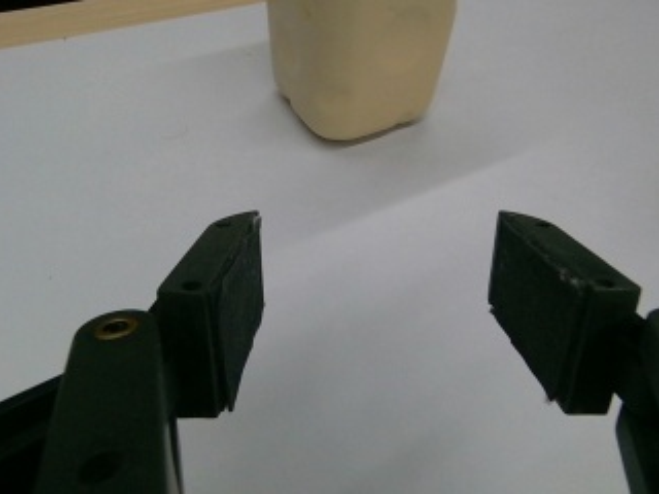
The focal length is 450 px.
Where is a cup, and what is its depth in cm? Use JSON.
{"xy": [363, 64], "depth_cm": 21.8}
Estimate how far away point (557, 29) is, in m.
0.378
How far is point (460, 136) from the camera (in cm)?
27.8
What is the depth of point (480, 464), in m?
0.161
